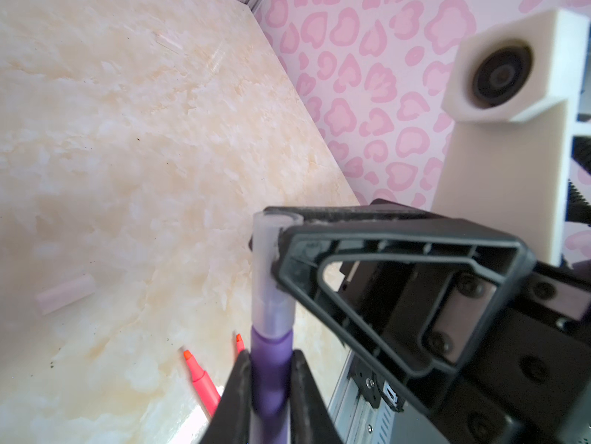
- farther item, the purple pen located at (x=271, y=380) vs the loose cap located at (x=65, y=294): loose cap
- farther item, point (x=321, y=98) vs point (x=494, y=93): point (x=321, y=98)
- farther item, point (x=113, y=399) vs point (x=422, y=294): point (x=113, y=399)
